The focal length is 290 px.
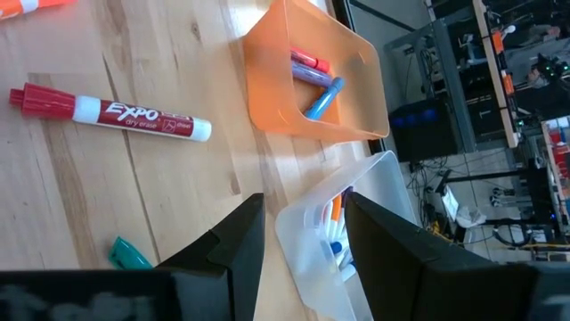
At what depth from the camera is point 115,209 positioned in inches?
7.52

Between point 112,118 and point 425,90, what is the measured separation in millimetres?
2949

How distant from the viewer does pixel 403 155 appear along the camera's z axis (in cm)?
253.5

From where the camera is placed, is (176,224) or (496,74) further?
(496,74)

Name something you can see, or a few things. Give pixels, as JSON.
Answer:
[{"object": "clear bin", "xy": [305, 239]}]

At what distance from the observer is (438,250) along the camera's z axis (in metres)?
0.066

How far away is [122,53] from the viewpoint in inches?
8.38

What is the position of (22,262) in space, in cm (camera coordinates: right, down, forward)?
(-14.0, 5.6, 15.4)

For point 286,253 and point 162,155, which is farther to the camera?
point 286,253

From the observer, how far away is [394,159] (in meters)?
0.366

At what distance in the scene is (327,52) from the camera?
0.374 m

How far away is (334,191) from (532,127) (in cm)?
322.3

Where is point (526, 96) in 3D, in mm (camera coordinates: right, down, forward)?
(2128, -536, 2501)

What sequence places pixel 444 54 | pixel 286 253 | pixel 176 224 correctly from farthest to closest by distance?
pixel 444 54 > pixel 286 253 > pixel 176 224

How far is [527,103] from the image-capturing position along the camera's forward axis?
8.255 feet

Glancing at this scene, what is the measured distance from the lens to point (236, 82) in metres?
0.289

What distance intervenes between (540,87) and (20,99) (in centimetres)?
333.5

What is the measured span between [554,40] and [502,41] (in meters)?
0.356
